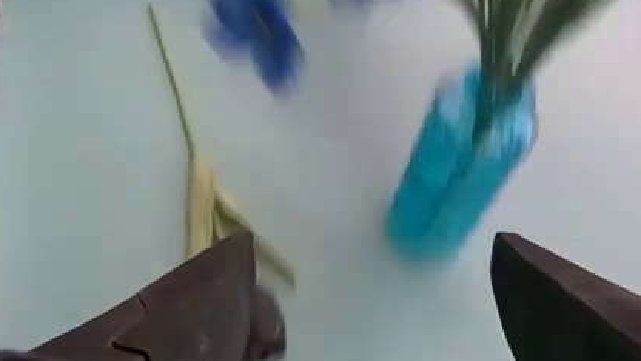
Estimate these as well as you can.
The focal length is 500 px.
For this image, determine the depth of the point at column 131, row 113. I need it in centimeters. Depth: 36.6 centimeters.
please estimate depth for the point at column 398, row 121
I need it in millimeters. 392 millimeters from the camera.
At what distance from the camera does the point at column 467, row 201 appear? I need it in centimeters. Looks like 26.9 centimeters.
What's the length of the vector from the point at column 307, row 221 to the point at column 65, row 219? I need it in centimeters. Straight line: 15.0 centimeters.
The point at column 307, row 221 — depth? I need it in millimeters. I'd estimate 328 millimeters.
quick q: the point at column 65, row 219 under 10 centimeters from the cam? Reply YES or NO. NO
